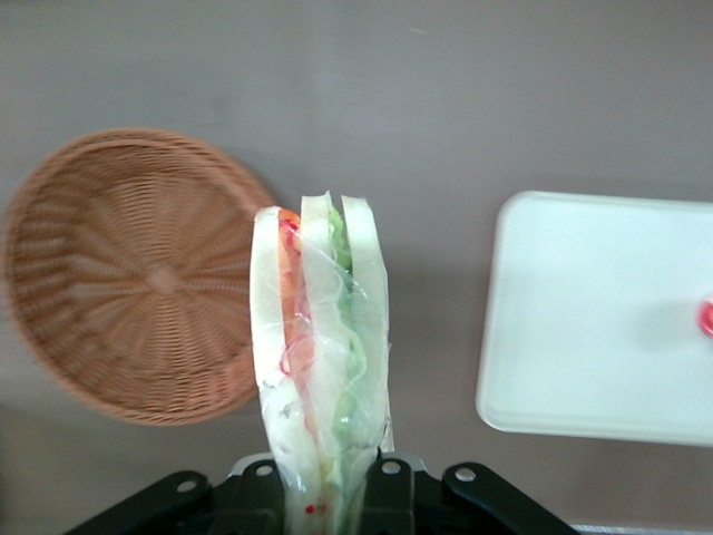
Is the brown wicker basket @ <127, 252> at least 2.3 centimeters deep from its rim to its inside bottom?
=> yes
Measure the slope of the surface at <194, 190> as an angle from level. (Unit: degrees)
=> 2
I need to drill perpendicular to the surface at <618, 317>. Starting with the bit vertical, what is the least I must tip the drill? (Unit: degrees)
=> 0
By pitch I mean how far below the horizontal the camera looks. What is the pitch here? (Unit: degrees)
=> 80
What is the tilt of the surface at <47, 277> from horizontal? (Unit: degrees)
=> 54
